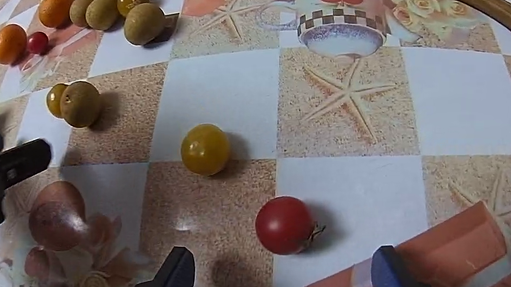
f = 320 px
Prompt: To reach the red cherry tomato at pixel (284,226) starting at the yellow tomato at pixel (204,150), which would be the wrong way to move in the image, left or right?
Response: left

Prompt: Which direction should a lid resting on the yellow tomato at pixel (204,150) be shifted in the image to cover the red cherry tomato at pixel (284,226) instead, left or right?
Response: right

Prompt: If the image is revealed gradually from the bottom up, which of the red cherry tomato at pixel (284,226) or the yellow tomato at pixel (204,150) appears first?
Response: the red cherry tomato

